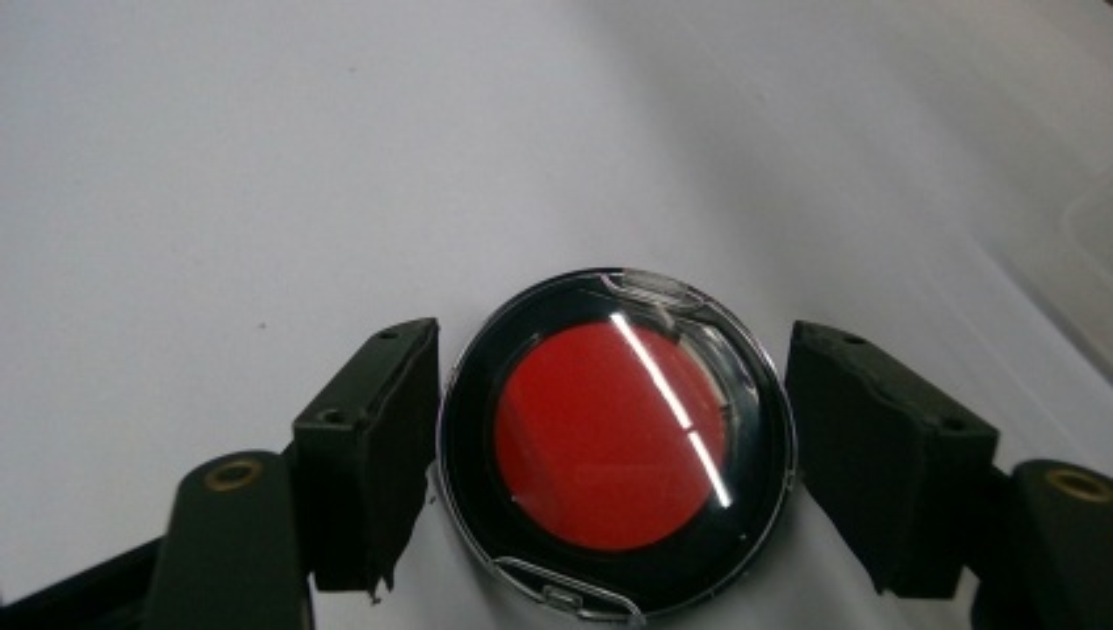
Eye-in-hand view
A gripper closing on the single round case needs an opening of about six centimetres.
